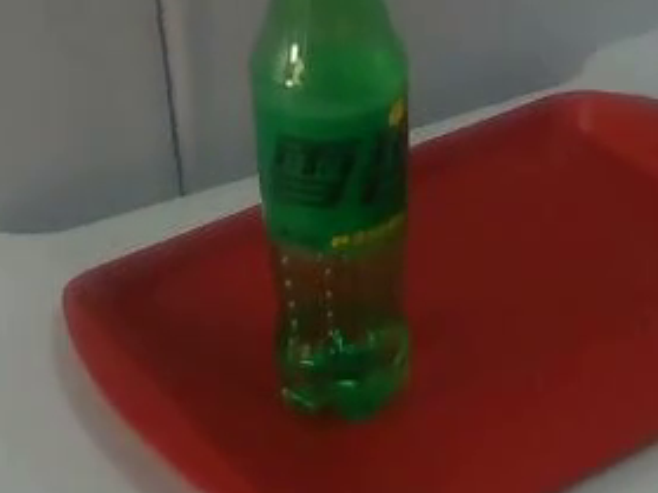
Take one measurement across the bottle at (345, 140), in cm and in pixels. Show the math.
True size: about 5.8 cm
Edge pixels: (258, 142), (407, 140)
Size in pixels = sqrt((407 - 258)^2 + (142 - 140)^2) = 149 px
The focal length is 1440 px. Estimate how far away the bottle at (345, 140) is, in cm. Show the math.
Depth = focal length * true size / size in pixels = 1440 * 5.8 / 149 = 56.1 cm
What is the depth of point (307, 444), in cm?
63.5
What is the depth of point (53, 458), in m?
0.637
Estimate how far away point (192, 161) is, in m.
0.827
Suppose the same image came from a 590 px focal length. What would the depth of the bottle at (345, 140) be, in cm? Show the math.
Depth = focal length * true size / size in pixels = 590 * 5.8 / 149 = 23.0 cm
